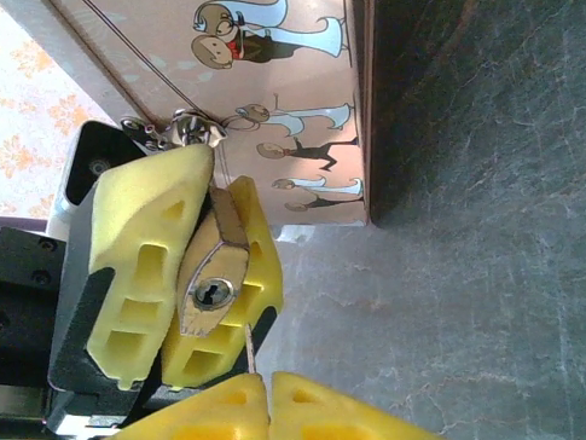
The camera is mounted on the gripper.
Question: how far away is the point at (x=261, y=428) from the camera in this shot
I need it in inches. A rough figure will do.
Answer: 3 inches.

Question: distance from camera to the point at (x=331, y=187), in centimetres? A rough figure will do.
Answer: 21 centimetres.

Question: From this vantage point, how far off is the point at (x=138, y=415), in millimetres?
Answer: 141 millimetres.

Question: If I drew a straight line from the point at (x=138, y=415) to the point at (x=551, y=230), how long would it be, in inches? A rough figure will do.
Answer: 5 inches.

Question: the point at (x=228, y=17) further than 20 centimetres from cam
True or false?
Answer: False.

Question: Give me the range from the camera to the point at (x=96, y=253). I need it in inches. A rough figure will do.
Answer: 4 inches.

